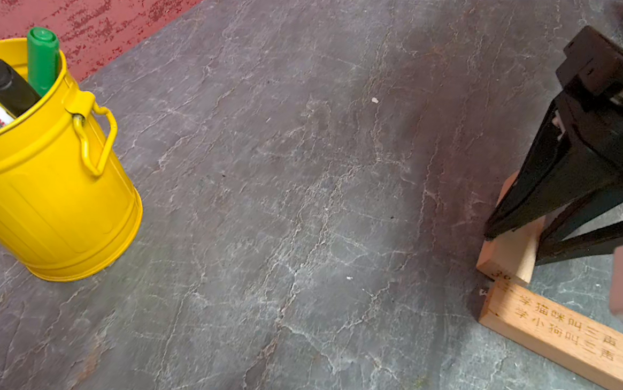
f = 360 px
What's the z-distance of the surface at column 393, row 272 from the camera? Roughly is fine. ~0.24 m
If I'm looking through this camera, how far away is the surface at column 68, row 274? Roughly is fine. ~0.23 m
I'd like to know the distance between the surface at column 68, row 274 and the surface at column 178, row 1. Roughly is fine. ~0.36 m
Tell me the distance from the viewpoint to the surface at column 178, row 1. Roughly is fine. ~0.46 m
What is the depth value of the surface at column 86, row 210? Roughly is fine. ~0.21 m
